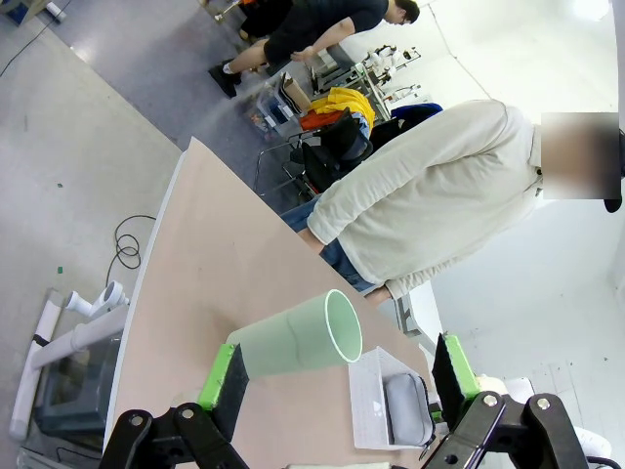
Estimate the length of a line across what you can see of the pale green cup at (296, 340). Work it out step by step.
Real size ≈ 7.4 cm
Edges: (284, 311), (309, 369)
Size in the image = √((309 - 284)² + (369 - 311)²) = 63 px
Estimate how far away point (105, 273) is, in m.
1.181
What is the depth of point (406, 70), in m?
5.370
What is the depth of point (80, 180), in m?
1.185
